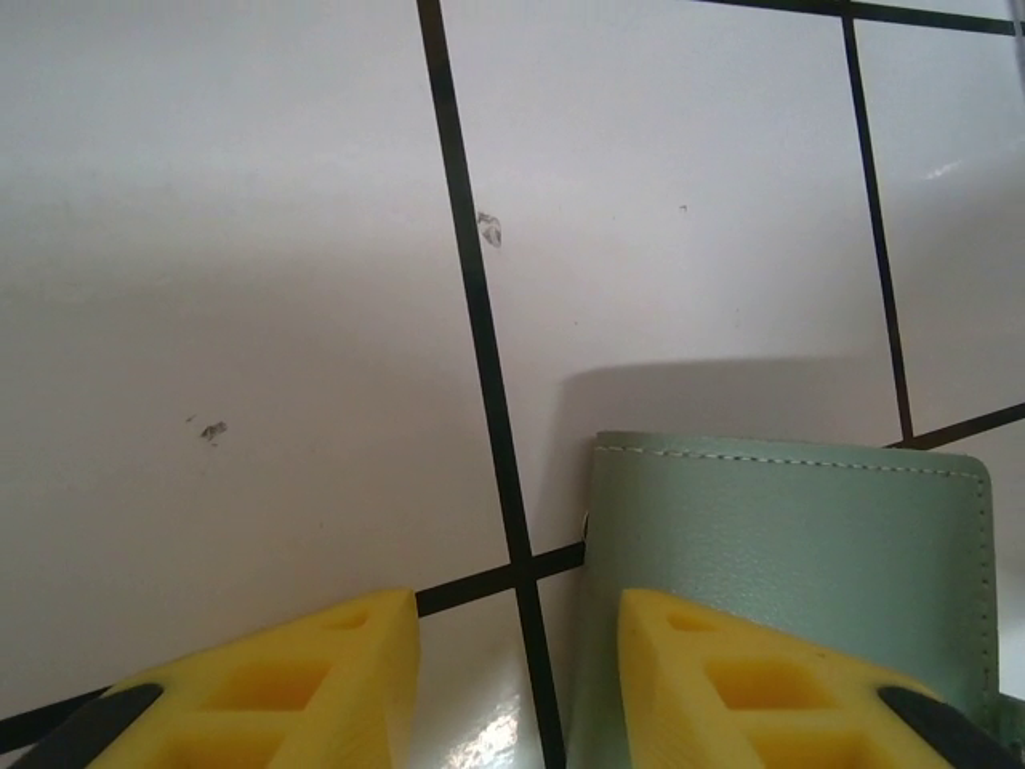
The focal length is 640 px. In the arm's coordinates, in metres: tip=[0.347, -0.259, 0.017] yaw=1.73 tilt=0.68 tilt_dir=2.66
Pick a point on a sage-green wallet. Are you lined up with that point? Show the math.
Sage-green wallet: pixel (852, 548)
Where the gripper would land if lowered straight down: (495, 605)
Offset right in the picture ≈ 0.051 m
Offset up in the picture ≈ 0.009 m
Picture right, in the arm's axes = (cos(yaw), sin(yaw)) = (cos(1.73), sin(1.73)) = (-0.159, 0.987)
Picture up, in the arm's axes = (-sin(yaw), cos(yaw)) = (-0.987, -0.159)
Move = offset right × picture right + offset up × picture up = 0.051 × (-0.159, 0.987) + 0.009 × (-0.987, -0.159) = (-0.017, 0.049) m
Target = tip + move = (0.347, -0.259) + (-0.017, 0.049) = (0.330, -0.210) m
Distance to move = √((-0.017)² + 0.049²) = 0.052 m
Lined up (within 0.02 m)? 0.052 ≥ 0.02, so no
